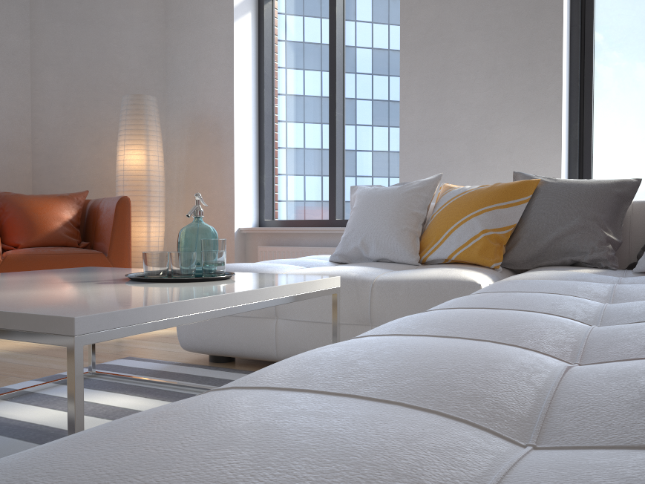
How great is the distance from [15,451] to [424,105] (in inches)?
129

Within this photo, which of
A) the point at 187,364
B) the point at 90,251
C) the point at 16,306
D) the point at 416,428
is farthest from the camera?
the point at 90,251

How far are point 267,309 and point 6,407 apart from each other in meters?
1.01

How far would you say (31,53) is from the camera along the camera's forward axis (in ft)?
16.0

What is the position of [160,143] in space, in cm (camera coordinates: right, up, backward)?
(-118, 71, -477)

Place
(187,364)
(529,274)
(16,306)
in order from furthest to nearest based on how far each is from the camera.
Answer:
(187,364), (529,274), (16,306)

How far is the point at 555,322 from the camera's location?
3.91 feet

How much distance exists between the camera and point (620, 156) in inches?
165

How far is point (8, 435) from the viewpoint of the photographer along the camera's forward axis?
1.84 meters

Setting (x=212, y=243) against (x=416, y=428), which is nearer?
(x=416, y=428)

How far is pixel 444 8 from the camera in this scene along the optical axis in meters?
4.18

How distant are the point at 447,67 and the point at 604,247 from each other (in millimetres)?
1902

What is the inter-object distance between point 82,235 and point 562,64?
3.27 meters

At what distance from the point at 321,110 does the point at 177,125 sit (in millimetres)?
1134

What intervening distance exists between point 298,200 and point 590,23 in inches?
93.4

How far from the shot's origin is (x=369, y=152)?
16.2 feet

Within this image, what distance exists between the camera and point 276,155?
208 inches

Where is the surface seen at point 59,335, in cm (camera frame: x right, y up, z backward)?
(-46, -17, -114)

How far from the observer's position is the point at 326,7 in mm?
5065

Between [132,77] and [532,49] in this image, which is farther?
[132,77]

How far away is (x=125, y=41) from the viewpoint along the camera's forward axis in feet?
16.7

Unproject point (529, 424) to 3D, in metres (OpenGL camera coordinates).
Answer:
(0.21, -0.18, -0.66)

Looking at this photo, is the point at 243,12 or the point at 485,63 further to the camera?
the point at 243,12
